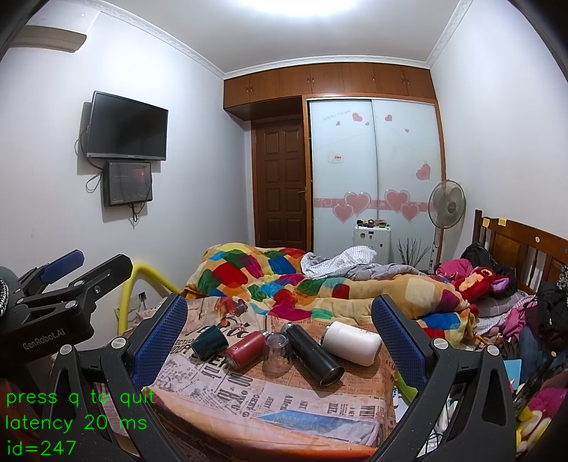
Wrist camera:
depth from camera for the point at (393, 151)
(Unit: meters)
1.93 m, roughly.

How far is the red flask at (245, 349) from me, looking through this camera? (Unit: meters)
0.46 m, roughly.

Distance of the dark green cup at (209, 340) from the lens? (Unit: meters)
About 0.49 m from the camera.

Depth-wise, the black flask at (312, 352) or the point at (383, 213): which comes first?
Looks like the black flask at (312, 352).

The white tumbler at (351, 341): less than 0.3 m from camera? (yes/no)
No

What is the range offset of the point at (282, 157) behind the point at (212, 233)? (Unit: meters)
Depth difference is 0.55 m.

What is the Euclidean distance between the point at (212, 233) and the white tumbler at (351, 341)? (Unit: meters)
Estimated: 2.14 m.

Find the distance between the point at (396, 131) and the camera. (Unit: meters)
That's 1.86 m.

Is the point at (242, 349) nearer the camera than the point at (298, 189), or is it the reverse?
Pretty sure it's the point at (242, 349).

